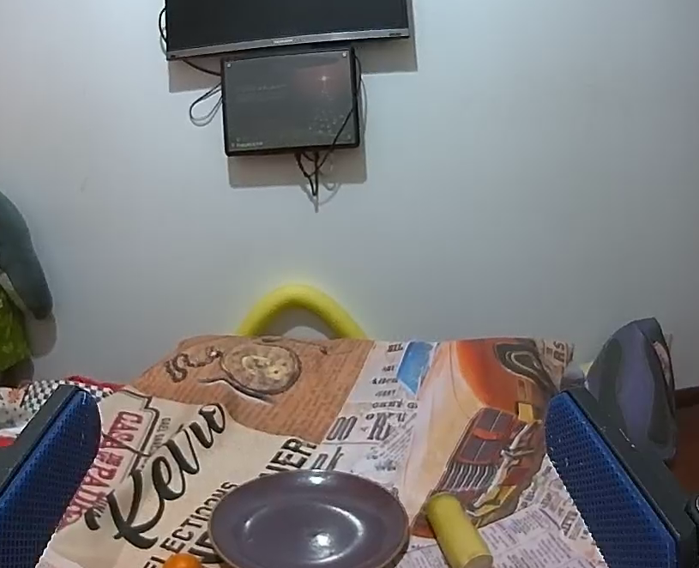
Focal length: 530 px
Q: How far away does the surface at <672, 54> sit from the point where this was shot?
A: 1.39m.
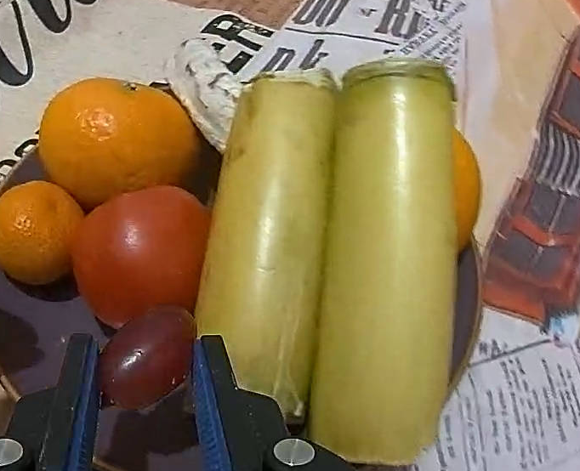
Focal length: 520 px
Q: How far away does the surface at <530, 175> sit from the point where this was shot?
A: 0.24m.
